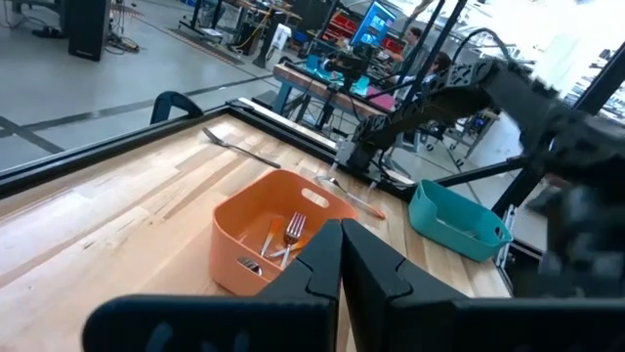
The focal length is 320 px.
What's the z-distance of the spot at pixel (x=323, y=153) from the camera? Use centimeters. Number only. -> 81
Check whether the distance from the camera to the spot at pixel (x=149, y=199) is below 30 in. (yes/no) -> Yes
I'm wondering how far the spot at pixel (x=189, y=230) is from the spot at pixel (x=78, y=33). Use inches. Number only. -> 136
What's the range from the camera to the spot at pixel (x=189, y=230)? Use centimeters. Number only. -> 41
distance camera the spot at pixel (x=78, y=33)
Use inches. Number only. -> 113
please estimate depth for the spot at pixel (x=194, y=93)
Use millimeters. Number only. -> 3313
